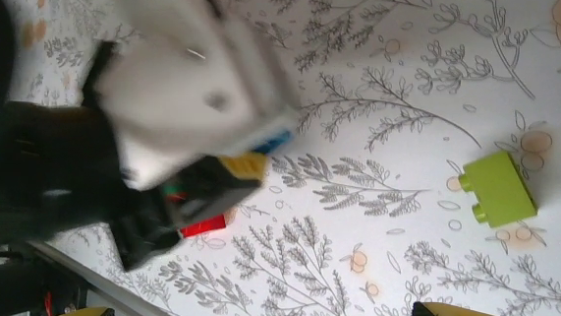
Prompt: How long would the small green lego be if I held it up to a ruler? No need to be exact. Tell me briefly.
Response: Roughly 31 mm at its longest.

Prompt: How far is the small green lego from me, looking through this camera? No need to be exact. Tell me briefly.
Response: Around 174 mm.

